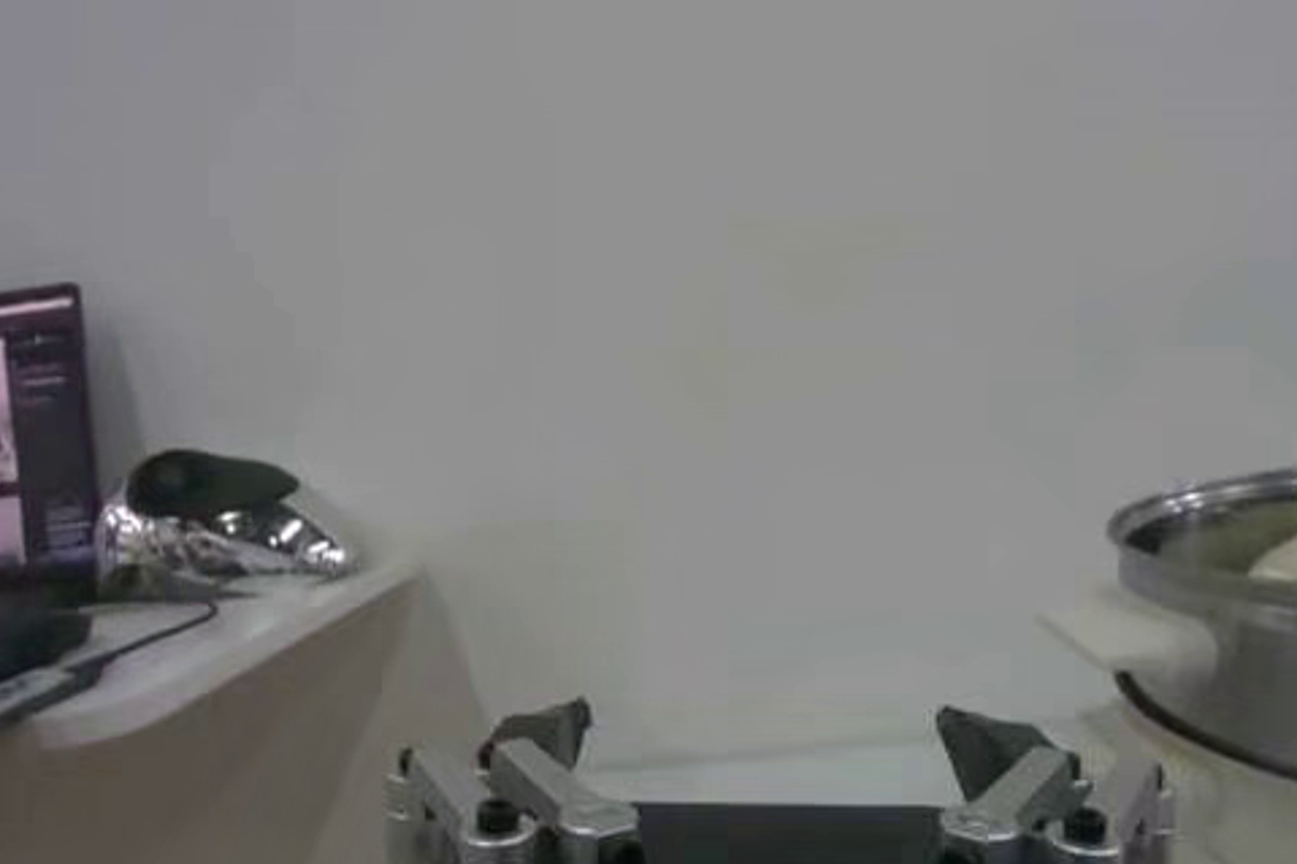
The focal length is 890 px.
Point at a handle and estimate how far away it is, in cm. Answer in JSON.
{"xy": [1127, 635], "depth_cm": 36.4}
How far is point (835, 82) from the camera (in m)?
0.675
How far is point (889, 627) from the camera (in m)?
0.727
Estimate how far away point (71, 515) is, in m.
0.725
